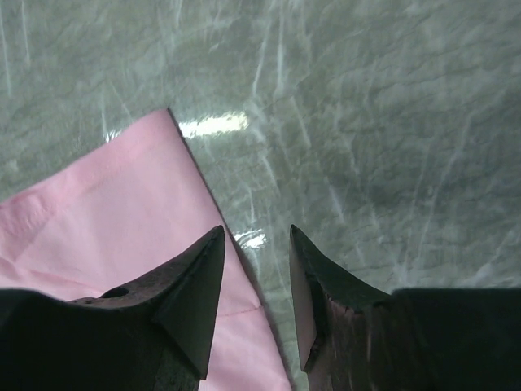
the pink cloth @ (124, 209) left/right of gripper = Left
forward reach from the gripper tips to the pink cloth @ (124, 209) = 4.2 cm
